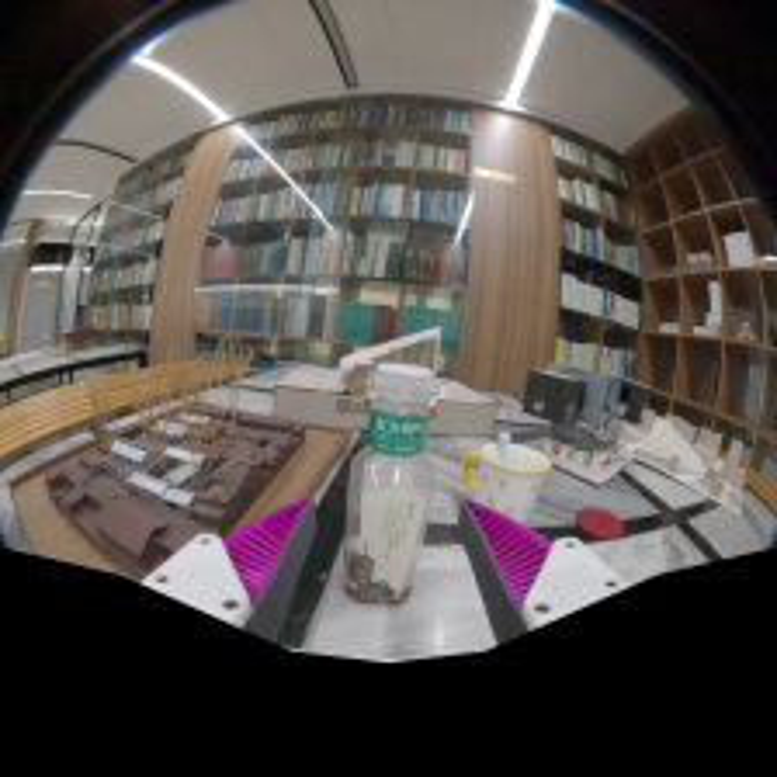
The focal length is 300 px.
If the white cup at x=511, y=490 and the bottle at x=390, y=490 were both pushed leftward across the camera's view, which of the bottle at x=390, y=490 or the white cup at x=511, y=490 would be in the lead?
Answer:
The bottle
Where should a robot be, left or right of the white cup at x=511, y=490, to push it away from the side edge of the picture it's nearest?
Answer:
Right
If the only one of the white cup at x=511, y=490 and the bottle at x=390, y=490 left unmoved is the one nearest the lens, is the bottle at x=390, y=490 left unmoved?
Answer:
Yes
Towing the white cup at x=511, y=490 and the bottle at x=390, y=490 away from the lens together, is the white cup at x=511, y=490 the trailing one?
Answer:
No
